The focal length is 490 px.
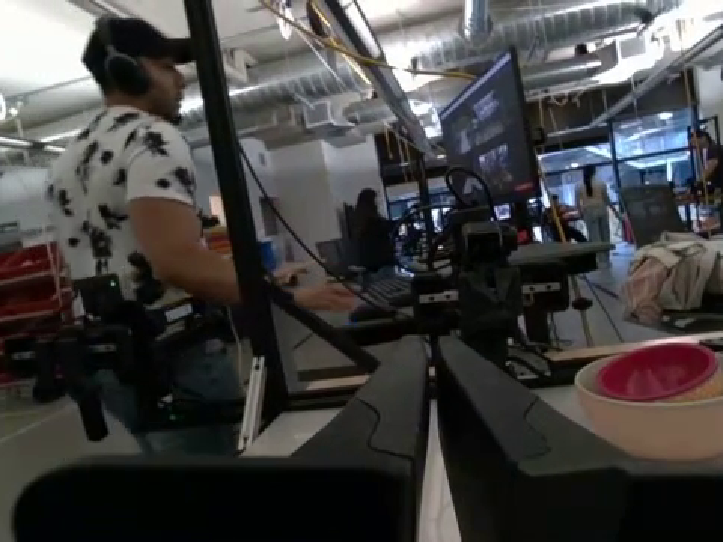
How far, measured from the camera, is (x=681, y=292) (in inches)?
72.02

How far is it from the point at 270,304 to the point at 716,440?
598 mm

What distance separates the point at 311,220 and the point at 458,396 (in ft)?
15.867

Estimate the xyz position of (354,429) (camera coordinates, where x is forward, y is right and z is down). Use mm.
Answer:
(65, -1, 21)

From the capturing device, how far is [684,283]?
182.2cm

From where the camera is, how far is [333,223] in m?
4.866

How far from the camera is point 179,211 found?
0.876m

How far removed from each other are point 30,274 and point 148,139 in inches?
141.24

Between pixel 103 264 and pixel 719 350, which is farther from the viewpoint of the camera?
pixel 103 264

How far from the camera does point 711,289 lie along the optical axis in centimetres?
180.1

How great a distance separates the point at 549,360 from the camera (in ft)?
2.539

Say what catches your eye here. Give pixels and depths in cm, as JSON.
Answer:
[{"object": "person", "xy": [143, 182], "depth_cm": 88.1}, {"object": "red-magenta bowl", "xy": [649, 371], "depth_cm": 52.9}]

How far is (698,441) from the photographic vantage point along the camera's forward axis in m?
0.442

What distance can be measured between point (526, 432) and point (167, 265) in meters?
0.865

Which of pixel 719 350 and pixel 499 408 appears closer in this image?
pixel 499 408

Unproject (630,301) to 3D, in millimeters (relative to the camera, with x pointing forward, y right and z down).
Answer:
(1971, 1111, 128)

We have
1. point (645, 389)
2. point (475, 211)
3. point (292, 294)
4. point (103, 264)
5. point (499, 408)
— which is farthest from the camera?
point (103, 264)

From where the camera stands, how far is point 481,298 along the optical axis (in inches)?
22.16
